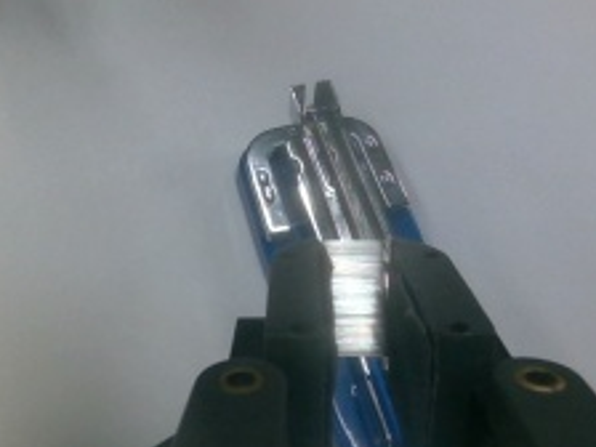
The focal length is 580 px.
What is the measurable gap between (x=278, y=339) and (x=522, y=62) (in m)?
0.24

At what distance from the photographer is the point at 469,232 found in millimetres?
221

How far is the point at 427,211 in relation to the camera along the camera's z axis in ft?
0.74

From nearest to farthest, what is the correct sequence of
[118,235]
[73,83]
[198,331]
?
1. [198,331]
2. [118,235]
3. [73,83]

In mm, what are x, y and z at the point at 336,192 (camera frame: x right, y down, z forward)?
(13, -10, 191)

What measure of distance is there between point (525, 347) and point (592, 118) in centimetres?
11.8

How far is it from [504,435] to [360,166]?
0.15 meters

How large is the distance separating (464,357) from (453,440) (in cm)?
1.1

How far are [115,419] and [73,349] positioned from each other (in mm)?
29

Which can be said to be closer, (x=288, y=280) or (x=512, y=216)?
(x=288, y=280)

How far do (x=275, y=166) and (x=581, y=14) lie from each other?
0.19 metres

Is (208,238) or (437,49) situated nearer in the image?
(208,238)

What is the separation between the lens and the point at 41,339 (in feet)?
0.63

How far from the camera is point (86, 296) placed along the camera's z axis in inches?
7.92

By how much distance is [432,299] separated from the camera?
0.08 metres

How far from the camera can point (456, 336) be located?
74 millimetres

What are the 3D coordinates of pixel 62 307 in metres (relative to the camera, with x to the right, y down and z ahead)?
(-0.081, 0.029, 0.199)

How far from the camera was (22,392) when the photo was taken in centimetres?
18.2

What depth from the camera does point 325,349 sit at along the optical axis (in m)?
0.08

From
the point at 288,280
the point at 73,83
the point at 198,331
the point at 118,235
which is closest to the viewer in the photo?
the point at 288,280

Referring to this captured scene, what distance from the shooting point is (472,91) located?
0.859 ft

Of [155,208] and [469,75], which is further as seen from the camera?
[469,75]

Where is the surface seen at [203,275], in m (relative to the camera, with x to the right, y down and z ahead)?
(-0.034, 0.019, 0.207)
